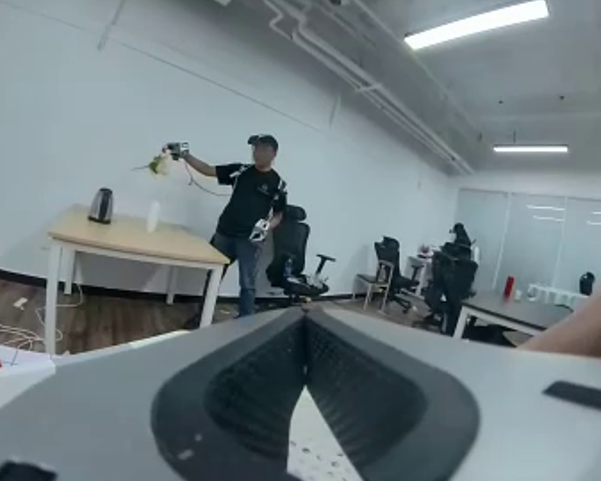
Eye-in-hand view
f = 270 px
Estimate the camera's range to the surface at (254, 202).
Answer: 1.99 metres
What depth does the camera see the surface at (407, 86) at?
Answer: 3.56 metres
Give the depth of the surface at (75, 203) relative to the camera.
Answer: 1.76 metres
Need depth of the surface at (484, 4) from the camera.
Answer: 1.79 metres
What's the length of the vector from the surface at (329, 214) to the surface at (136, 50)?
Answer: 2.76 metres
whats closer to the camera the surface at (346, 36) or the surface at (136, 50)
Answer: the surface at (136, 50)
